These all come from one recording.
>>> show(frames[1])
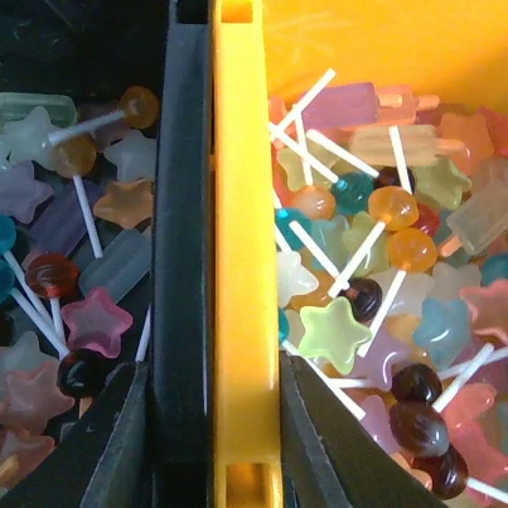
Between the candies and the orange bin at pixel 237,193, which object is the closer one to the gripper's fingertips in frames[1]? The orange bin
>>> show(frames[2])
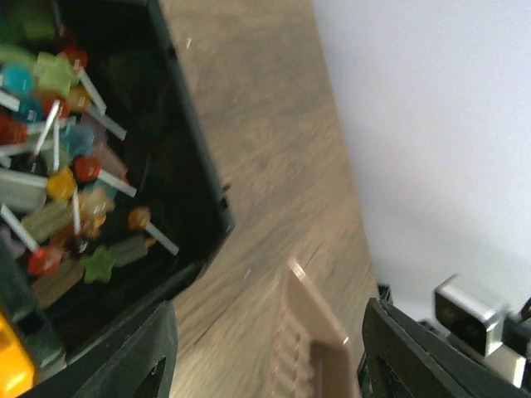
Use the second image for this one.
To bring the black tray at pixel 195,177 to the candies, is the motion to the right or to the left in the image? Left
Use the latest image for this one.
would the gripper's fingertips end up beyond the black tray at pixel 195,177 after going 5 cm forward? No
